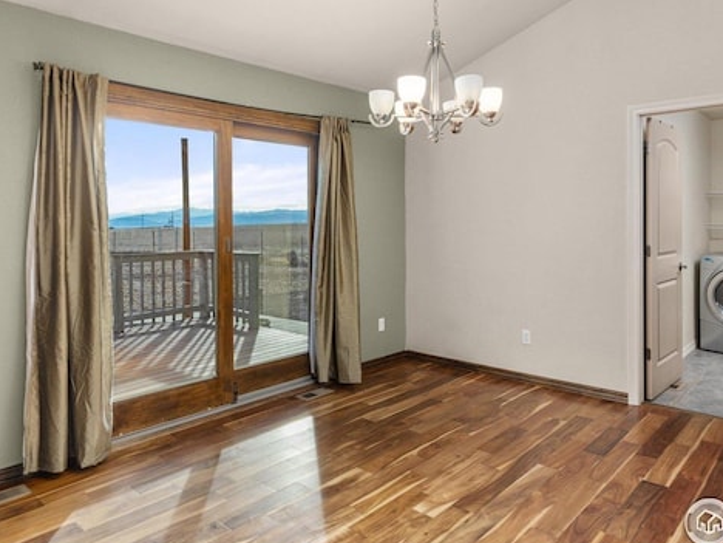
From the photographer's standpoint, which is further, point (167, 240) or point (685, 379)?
point (685, 379)

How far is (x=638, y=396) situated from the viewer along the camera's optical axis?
13.0ft

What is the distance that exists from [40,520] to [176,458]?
2.43 feet

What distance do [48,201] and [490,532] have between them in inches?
106

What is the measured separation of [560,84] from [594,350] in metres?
2.06

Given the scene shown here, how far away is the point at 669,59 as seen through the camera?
3.61 meters

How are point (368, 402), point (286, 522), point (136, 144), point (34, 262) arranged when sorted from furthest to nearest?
1. point (368, 402)
2. point (136, 144)
3. point (34, 262)
4. point (286, 522)

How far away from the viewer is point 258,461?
3097 mm

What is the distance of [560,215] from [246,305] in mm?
2512

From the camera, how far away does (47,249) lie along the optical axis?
9.69 feet

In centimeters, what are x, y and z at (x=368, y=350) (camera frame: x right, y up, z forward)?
(7, -71, 503)

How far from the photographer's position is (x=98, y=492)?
9.18ft

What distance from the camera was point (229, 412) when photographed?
3900 mm

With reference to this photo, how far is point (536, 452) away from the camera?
10.4 feet

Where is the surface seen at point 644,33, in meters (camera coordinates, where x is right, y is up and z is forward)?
(1.98, 1.66, 3.70)

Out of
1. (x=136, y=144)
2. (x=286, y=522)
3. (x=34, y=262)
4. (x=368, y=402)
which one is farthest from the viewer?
(x=368, y=402)

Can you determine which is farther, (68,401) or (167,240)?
(167,240)

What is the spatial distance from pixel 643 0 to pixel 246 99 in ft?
9.45

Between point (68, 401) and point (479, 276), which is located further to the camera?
point (479, 276)

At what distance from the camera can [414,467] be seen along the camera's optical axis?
2998 mm

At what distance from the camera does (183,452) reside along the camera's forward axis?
3250 mm

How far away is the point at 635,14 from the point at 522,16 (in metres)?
0.80

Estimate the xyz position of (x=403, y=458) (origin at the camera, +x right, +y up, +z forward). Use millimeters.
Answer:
(241, -1041, 3120)
